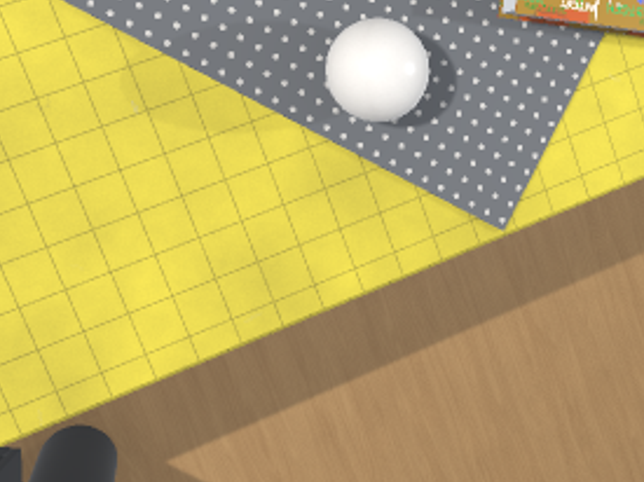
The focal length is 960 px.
Could you estimate how far the surface at (66, 118) is from the camera?
(A) 842 mm
(B) 3704 mm
(C) 401 mm
(D) 1766 mm
C

From where this photo was taken, how far away is the ball near (378, 69)?
(A) 189 mm
(B) 732 mm
(C) 372 mm
(D) 96 mm
C

What distance is the surface at (275, 204) from the camera at?
(A) 201 mm
(B) 419 mm
(C) 874 mm
(D) 96 mm
B

